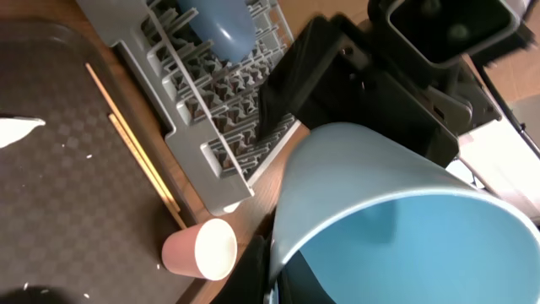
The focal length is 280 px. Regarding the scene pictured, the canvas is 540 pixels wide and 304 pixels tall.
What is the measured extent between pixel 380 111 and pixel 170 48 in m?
0.311

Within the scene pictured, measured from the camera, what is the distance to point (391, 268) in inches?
4.62

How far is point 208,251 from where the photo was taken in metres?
0.349

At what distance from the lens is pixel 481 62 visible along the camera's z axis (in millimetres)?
140

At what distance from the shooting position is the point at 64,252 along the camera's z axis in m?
0.291

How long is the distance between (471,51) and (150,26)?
372 mm

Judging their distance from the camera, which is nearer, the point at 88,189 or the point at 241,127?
the point at 88,189

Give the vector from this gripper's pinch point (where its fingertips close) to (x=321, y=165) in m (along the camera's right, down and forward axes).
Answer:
(0.018, -0.029, 0.000)

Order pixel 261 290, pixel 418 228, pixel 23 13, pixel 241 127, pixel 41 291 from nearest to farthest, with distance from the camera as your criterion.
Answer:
pixel 261 290 < pixel 418 228 < pixel 41 291 < pixel 23 13 < pixel 241 127

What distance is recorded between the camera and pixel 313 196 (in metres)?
0.078

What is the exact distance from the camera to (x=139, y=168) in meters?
0.388

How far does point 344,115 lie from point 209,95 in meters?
0.400

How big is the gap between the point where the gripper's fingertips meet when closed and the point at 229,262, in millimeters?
305

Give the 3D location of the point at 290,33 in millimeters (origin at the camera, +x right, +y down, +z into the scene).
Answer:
(51, -331, 760)

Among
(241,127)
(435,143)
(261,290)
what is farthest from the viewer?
(241,127)

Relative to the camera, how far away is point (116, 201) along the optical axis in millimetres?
351

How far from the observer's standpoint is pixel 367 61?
0.159 metres

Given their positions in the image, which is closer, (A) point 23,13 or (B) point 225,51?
(A) point 23,13

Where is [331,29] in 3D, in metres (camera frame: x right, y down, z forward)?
(0.032, -0.066, 0.147)

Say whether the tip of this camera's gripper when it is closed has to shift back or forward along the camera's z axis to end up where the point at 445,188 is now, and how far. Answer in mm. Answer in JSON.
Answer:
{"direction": "back", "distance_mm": 31}

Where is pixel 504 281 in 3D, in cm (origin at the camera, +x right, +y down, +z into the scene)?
(7.2, 4.0, 8.4)

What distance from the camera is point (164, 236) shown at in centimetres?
39.4

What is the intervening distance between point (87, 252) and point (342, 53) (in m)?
0.339

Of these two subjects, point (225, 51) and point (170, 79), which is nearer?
point (170, 79)

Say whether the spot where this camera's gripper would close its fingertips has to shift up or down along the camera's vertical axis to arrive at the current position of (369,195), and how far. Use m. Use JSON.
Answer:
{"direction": "up", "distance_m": 0.024}

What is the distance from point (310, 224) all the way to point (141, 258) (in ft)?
1.194

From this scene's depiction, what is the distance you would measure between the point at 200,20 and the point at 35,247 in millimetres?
388
